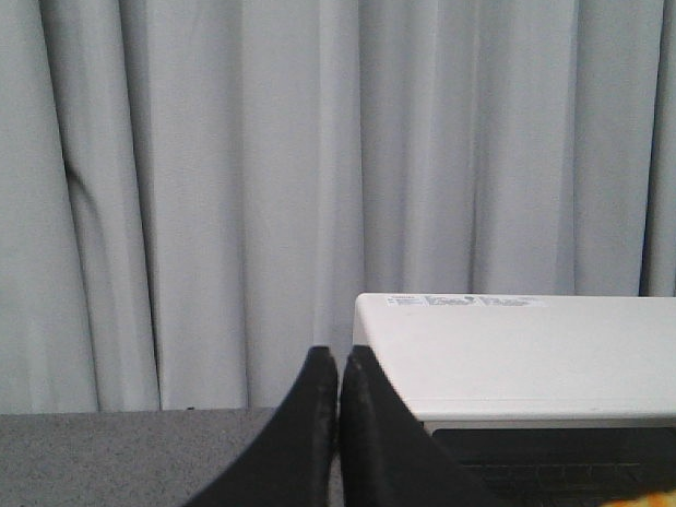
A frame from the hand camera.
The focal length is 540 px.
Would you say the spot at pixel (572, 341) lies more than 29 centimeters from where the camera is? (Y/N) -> Y
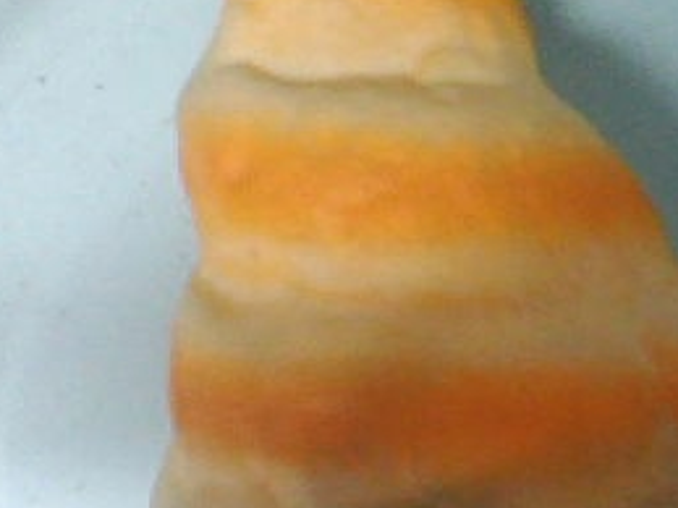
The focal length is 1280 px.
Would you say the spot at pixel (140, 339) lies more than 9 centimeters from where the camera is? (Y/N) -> Y
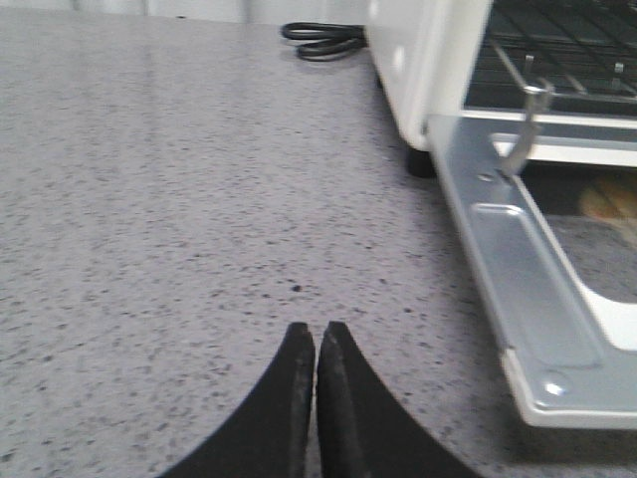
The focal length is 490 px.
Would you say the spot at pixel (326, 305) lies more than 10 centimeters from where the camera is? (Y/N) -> Y
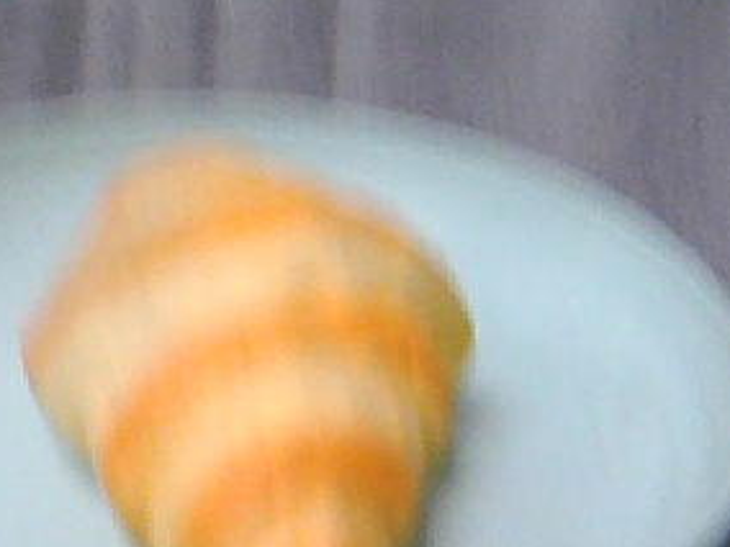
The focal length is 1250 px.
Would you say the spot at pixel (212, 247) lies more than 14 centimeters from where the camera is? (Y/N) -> Y
